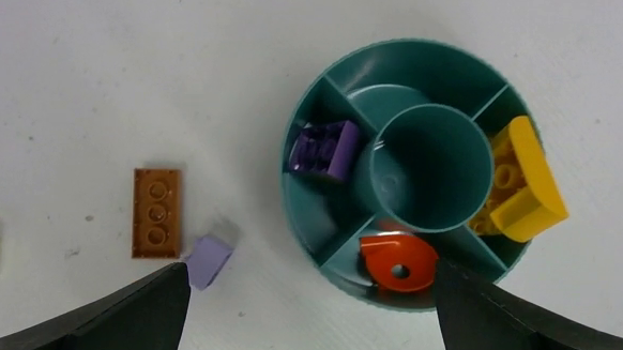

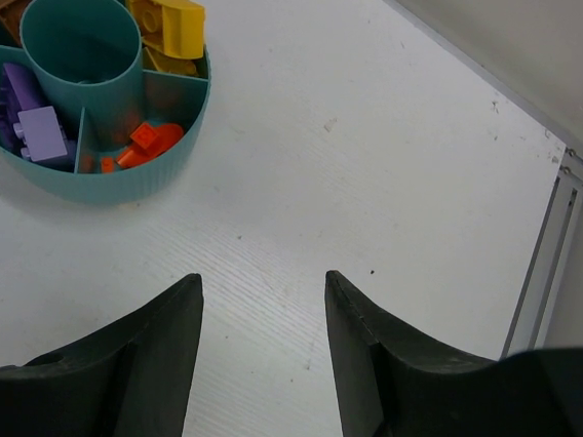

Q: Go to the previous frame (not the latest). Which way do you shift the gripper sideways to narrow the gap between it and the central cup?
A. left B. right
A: B
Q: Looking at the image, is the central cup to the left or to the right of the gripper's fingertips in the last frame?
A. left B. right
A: A
